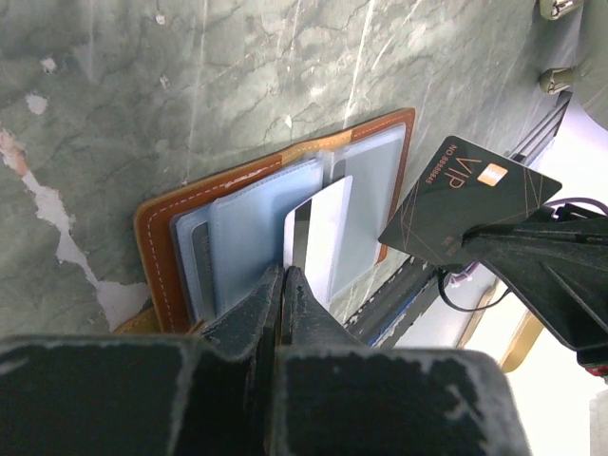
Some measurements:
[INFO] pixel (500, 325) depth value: 838 millimeters
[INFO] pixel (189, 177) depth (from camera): 118 millimeters
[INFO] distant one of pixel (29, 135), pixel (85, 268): pixel (85, 268)
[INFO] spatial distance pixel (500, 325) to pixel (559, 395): 265 millimeters
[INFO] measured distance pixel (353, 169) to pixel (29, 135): 126 millimeters
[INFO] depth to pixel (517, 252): 184 millimeters
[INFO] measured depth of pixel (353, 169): 175 millimeters
